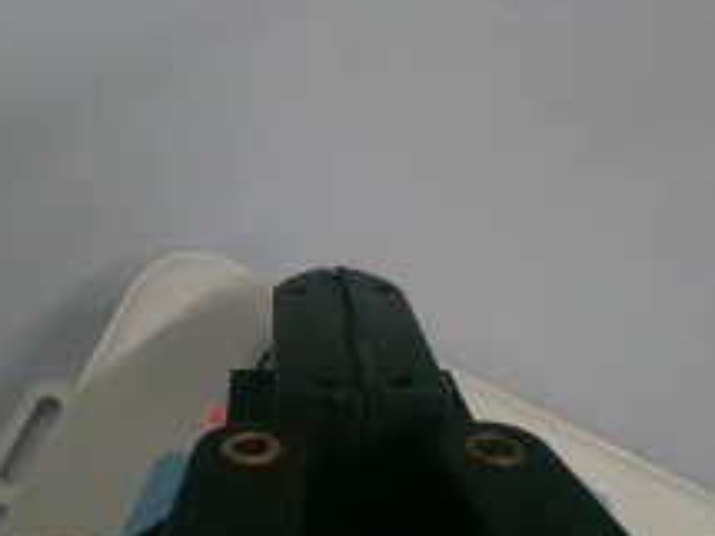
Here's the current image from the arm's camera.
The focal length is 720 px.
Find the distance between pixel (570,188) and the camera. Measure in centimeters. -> 18.6 cm, roughly.
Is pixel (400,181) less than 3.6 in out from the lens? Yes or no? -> No
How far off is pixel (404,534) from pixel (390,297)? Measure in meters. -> approx 0.031 m
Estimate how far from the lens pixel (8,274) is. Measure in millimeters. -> Maybe 129 mm.
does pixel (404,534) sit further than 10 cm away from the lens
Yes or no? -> No
